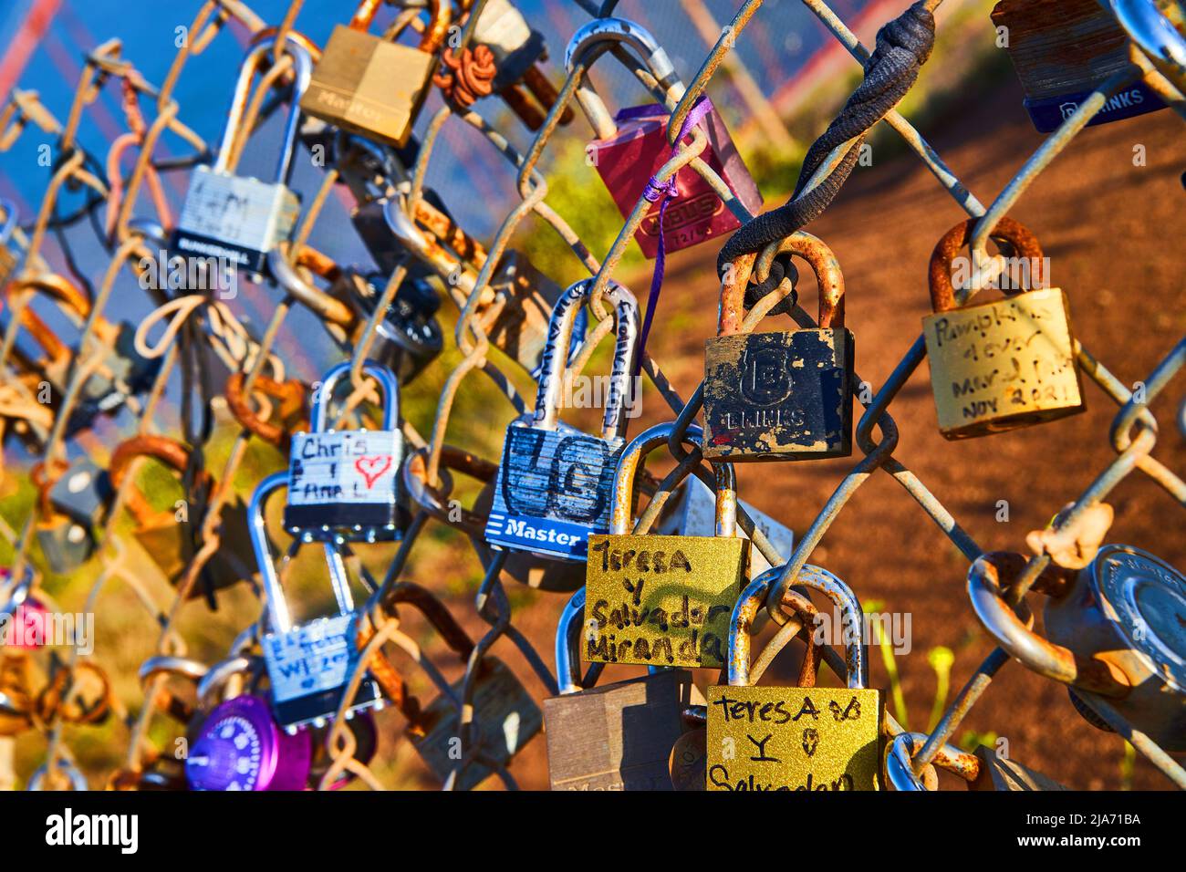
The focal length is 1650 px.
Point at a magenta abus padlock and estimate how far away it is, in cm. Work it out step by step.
Location: (650, 146)
Edge pixels: (586, 25), (710, 239)
Span in the image = √((710 - 586)² + (239 - 25)²) = 247 px
Physical span ≈ 8.0 cm
Distance from the camera = focal length × physical span / span in the image = 1650 × 8.0 / 247 = 53.4 cm
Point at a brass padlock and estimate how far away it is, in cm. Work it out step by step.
Location: (660, 578)
Edge pixels: (651, 663), (672, 423)
Span in the image = √((672 - 651)² + (663 - 423)²) = 241 px
Physical span ≈ 6.8 cm
Distance from the camera = focal length × physical span / span in the image = 1650 × 6.8 / 241 = 46.6 cm
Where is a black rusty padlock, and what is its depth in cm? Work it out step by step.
Location: (782, 374)
Edge pixels: (758, 460), (815, 239)
Span in the image = √((815 - 758)² + (460 - 239)²) = 228 px
Physical span ≈ 6.2 cm
Distance from the camera = focal length × physical span / span in the image = 1650 × 6.2 / 228 = 44.9 cm
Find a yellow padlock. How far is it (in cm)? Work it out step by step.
Location: (999, 344)
Edge pixels: (972, 221), (1008, 430)
Span in the image = √((1008 - 972)² + (430 - 221)²) = 212 px
Physical span ≈ 5.3 cm
Distance from the camera = focal length × physical span / span in the image = 1650 × 5.3 / 212 = 41.2 cm
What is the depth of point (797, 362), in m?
0.445
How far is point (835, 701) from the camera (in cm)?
43.9
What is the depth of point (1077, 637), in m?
0.418
